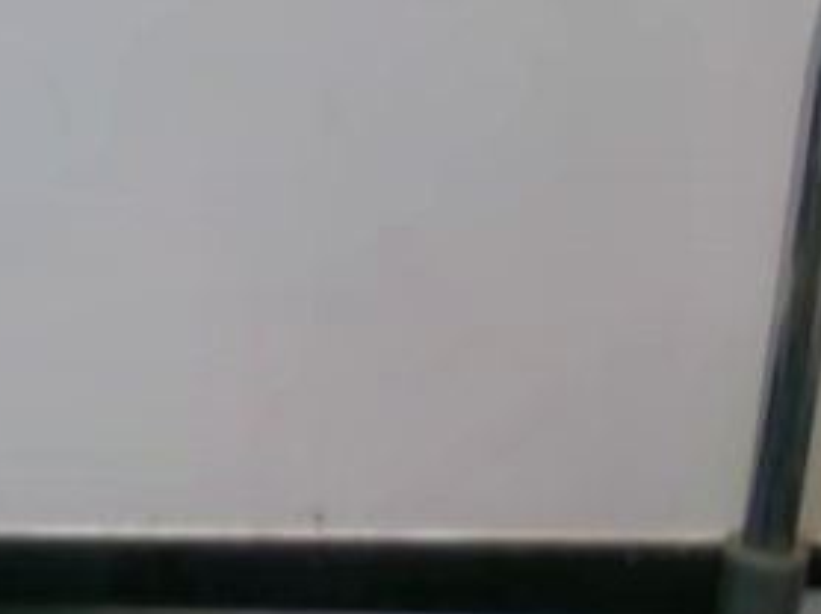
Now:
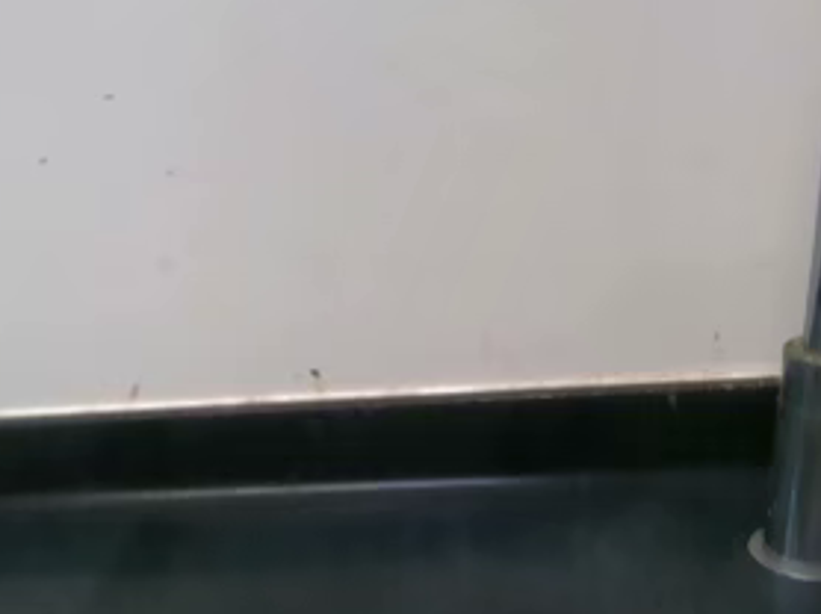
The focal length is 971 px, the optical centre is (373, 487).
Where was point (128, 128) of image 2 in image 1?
[166, 301]
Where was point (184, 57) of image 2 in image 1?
[220, 247]
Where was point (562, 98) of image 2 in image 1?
[546, 302]
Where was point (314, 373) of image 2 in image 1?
[318, 515]
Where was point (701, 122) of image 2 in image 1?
[665, 329]
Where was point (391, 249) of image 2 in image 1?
[391, 415]
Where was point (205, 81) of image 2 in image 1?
[237, 267]
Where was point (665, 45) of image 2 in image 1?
[637, 266]
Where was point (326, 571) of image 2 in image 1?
out of view
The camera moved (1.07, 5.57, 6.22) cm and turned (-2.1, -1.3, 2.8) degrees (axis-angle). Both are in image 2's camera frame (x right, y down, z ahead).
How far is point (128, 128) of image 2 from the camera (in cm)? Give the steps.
Match in image 1: (166, 301)
Lens distortion: small
With the camera's turn undone = (166, 301) rotated by (2.1, 1.3, -2.8) degrees = (178, 275)
Parallax in y = 275 − 128 = 147 px
Pixels from centre = 275 − 487 = -212 px
Depth = (focal length × move down − pixels from centre × move ahead) ÷ parallax = (971 × 5.57 − (-212) × 6.22) ÷ 147 = (5408.47 − (-1318.64)) ÷ 147 = 6727.11 ÷ 147 = 45.8 cm
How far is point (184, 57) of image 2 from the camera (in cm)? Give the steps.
Match in image 1: (220, 247)
Lens distortion: small
With the camera's turn undone = (220, 247) rotated by (2.1, 1.3, -2.8) degrees = (229, 217)
Parallax in y = 217 − 57 = 160 px
Pixels from centre = 217 − 487 = -270 px
Depth = (focal length × move down − pixels from centre × move ahead) ÷ parallax = (971 × 5.57 − (-270) × 6.22) ÷ 160 = (5408.47 − (-1679.4)) ÷ 160 = 7087.87 ÷ 160 = 44.3 cm
